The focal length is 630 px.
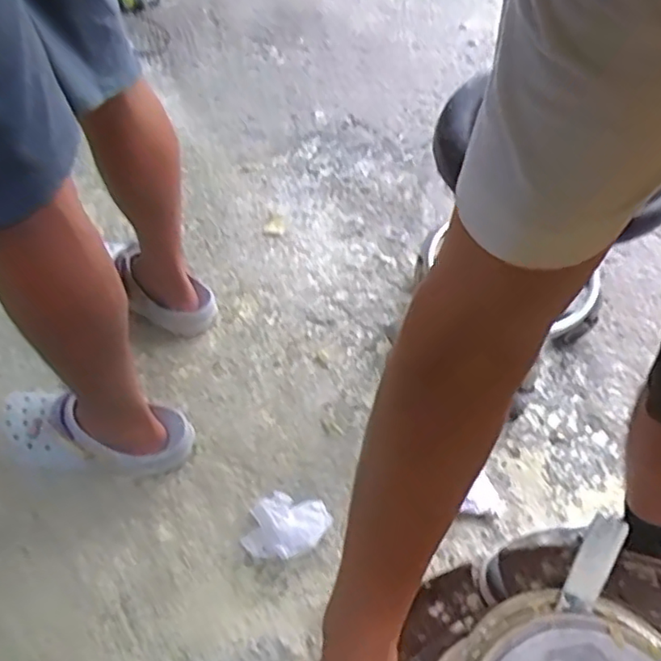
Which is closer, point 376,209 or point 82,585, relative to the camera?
point 82,585

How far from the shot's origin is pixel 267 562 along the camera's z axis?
84.5cm

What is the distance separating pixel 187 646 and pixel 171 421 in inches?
12.27

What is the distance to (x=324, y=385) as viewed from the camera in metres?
1.033

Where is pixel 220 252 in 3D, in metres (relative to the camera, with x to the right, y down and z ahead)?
(-0.214, -0.151, 1.214)

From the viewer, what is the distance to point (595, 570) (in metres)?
0.396

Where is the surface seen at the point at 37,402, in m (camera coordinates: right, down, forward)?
(-0.430, 0.105, 0.919)

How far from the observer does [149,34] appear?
1.710 meters

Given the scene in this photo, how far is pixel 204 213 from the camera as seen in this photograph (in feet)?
4.248

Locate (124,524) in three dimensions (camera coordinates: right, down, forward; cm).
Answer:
(-28.8, 27.1, 87.7)

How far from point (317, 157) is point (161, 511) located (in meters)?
0.878

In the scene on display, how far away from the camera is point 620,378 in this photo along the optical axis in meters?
1.030

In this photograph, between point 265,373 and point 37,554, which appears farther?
point 265,373

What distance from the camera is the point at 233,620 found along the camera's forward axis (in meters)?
0.795

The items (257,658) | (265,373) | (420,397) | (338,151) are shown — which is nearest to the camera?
(420,397)

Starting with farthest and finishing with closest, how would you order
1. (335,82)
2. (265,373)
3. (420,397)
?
(335,82) > (265,373) > (420,397)

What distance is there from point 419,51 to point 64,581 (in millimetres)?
1589

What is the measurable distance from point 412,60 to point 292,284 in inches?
36.34

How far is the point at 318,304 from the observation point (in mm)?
1139

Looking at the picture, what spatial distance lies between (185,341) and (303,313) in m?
0.214

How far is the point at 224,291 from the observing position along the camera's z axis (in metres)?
1.147

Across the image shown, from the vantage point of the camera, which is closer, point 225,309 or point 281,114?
point 225,309

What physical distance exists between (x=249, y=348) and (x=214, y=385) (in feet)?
0.310
